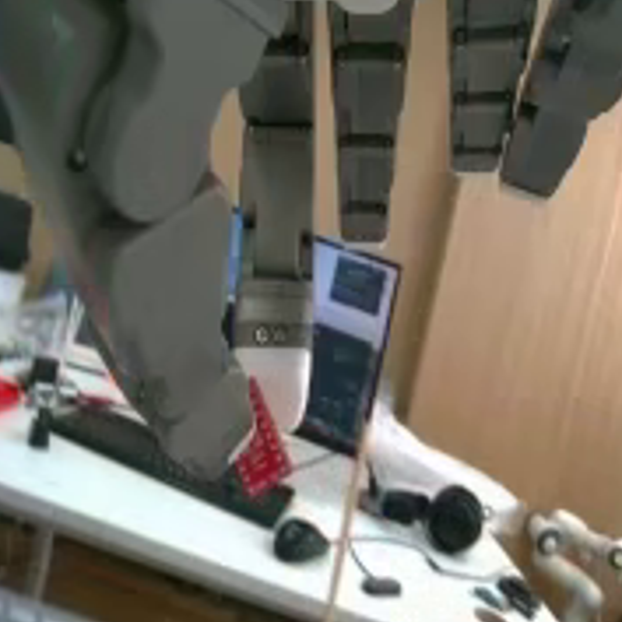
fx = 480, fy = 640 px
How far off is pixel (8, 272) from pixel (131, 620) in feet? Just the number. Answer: 3.4
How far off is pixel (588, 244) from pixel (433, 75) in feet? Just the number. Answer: 3.6
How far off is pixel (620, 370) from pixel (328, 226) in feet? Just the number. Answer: 5.6
